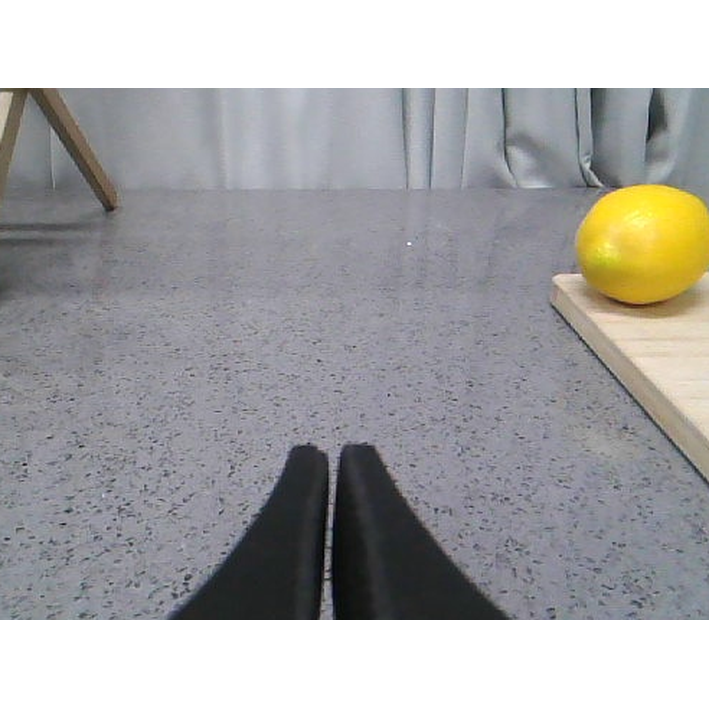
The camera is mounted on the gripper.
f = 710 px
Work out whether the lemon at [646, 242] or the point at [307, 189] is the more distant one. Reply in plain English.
The point at [307, 189] is the more distant one.
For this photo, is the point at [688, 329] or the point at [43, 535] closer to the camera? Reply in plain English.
The closer one is the point at [43, 535].
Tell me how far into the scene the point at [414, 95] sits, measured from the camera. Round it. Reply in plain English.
It's roughly 0.72 m from the lens.
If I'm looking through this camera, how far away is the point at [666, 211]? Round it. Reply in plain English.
Around 0.37 m.
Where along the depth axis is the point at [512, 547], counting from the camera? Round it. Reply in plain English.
The camera is 0.25 m from the point at [512, 547].
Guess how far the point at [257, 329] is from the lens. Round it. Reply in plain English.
Close to 0.41 m.
